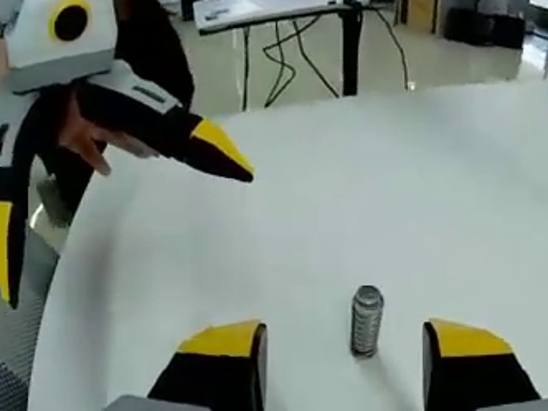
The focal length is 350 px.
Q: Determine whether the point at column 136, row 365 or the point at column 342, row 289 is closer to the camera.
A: the point at column 136, row 365
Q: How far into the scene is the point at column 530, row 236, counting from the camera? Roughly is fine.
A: approx. 10 in
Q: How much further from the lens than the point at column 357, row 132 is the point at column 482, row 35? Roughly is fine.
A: approx. 133 in
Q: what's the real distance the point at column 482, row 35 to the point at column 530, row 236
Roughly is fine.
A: approx. 197 in
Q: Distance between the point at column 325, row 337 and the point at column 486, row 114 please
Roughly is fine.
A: approx. 17 in
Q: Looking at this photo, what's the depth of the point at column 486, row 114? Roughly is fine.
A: approx. 17 in
